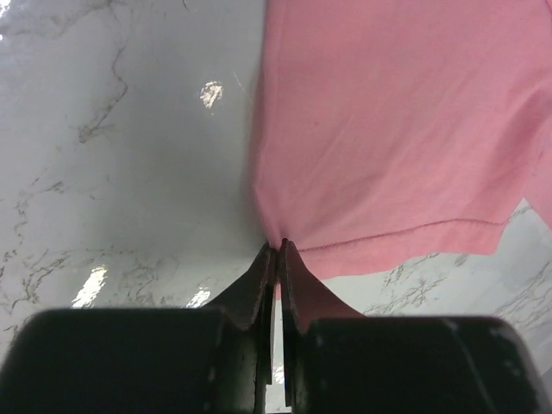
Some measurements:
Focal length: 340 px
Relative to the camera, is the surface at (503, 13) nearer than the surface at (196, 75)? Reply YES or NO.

NO

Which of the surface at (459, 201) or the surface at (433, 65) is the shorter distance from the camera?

The closer one is the surface at (433, 65).

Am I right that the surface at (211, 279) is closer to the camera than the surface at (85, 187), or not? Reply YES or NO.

NO

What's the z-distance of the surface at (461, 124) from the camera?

That's 15.6 cm.

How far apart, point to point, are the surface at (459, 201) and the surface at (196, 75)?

It's about 15.6 cm.

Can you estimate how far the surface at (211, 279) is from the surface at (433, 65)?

I get 12.6 cm.

